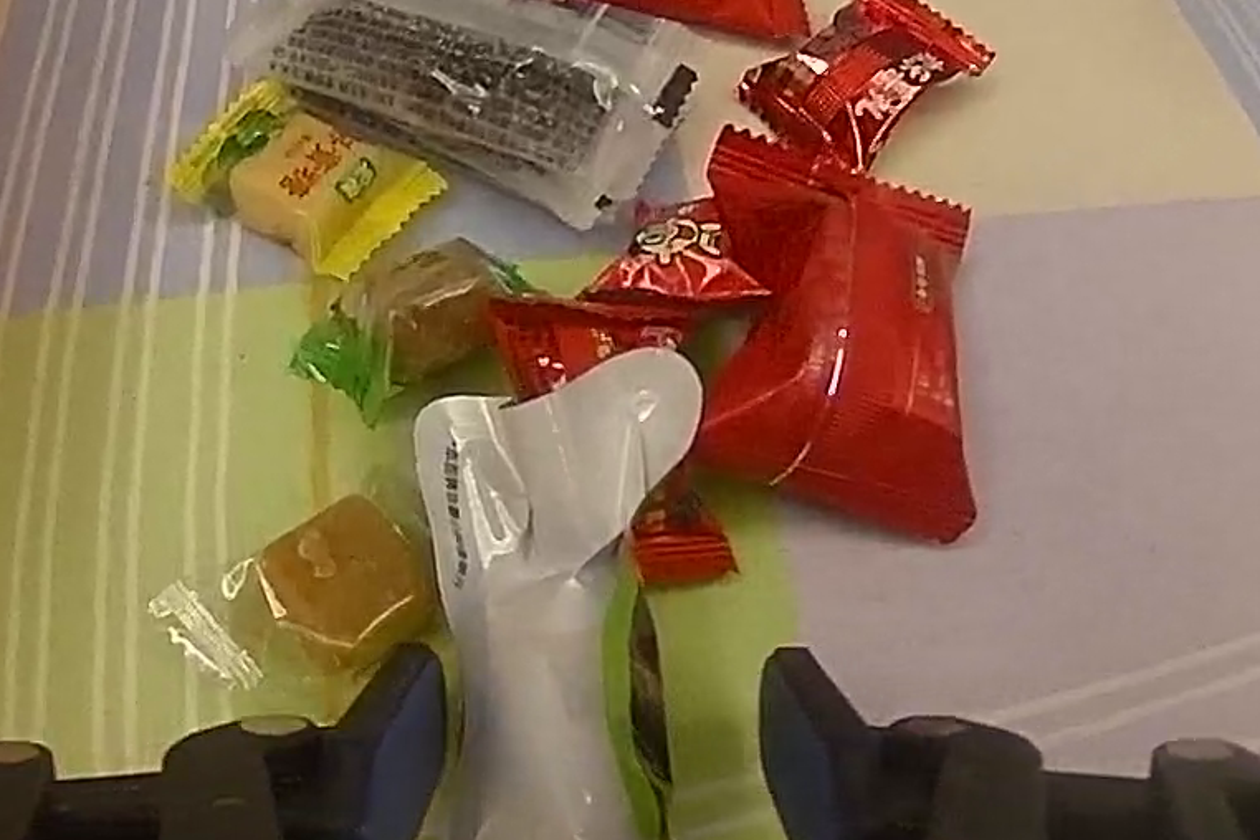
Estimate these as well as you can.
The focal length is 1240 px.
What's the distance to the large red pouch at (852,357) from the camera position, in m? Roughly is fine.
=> ~0.18 m.
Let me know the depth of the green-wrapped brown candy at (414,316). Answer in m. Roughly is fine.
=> ~0.20 m.
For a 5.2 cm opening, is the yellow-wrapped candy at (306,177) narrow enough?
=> Yes.
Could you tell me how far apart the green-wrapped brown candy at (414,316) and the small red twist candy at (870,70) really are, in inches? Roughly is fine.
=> ~4 in.
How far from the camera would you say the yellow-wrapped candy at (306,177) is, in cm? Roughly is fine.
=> ~22 cm.
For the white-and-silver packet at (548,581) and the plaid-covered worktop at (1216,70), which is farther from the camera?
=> The plaid-covered worktop.
